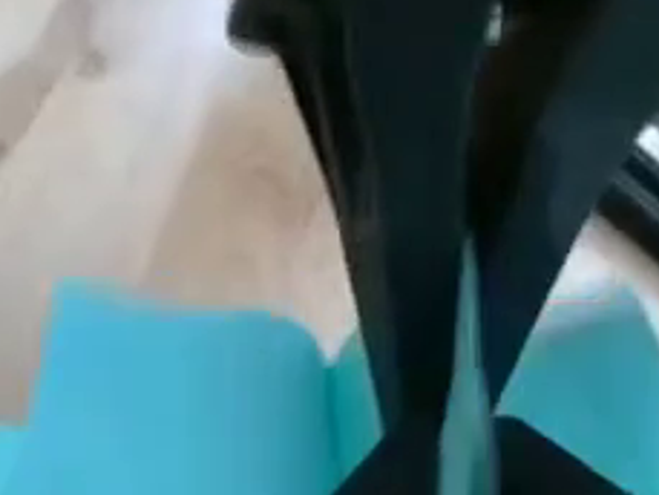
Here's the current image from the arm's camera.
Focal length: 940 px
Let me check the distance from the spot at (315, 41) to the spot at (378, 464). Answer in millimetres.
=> 62 millimeters.
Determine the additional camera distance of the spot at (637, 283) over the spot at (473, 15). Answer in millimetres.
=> 354 millimeters.
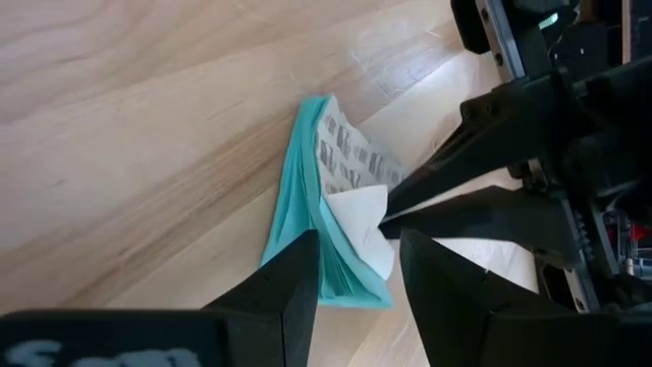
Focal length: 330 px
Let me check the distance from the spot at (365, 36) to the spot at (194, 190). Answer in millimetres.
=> 119 millimeters.
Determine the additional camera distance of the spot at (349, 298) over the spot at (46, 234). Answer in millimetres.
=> 59 millimeters.
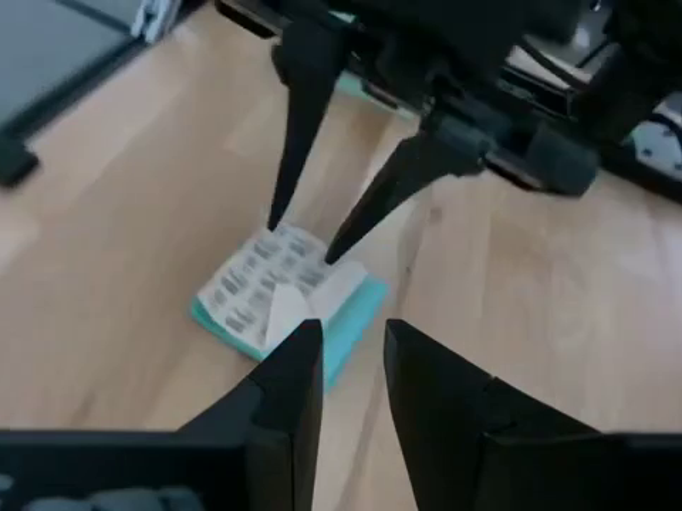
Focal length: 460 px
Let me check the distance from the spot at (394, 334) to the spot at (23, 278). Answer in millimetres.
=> 187 millimeters.
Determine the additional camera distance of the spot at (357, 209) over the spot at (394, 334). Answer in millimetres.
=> 123 millimeters.
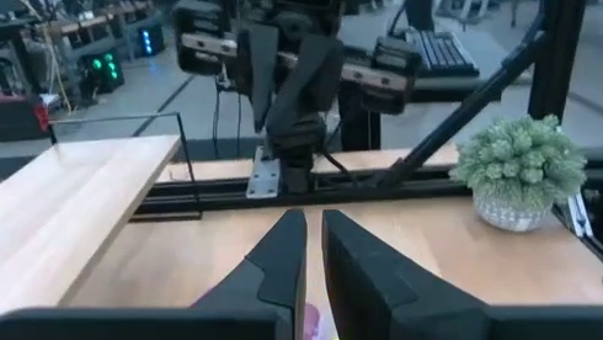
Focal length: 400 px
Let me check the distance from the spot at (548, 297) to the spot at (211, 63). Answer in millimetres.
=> 423 millimeters.
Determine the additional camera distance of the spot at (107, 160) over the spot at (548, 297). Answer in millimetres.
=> 78 millimeters.
